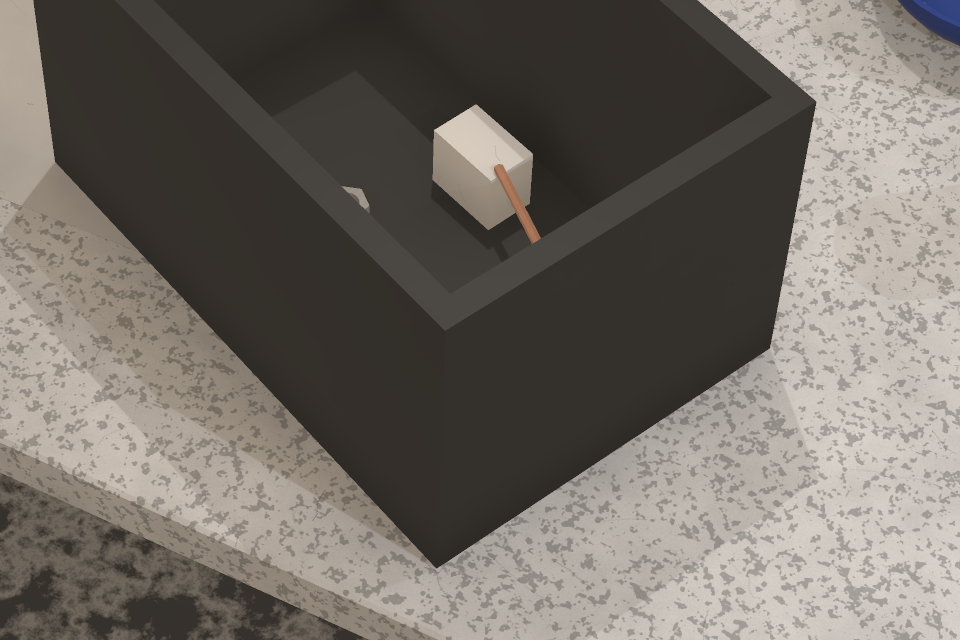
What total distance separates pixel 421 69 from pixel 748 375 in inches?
9.57

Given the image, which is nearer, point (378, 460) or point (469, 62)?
point (378, 460)

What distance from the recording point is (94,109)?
1265 millimetres

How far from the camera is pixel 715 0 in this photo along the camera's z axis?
4.691 feet

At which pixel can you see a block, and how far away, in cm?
(475,162), 130.2 cm

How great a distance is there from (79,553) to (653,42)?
108.8cm

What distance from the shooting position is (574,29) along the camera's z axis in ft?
4.13

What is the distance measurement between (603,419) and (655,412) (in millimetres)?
40

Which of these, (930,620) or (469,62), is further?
(469,62)

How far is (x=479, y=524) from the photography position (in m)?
1.21

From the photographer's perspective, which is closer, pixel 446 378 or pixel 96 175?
pixel 446 378

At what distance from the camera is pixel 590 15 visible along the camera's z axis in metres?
1.24

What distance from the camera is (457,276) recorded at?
1306 millimetres

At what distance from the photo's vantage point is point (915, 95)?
4.568 ft

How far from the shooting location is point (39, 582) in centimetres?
215.9

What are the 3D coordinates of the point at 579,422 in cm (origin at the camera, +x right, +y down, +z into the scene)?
(4.4, 4.5, 120.6)

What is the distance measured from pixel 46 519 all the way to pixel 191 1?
3.146 ft

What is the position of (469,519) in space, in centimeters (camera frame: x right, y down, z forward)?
(-0.5, 8.7, 119.6)
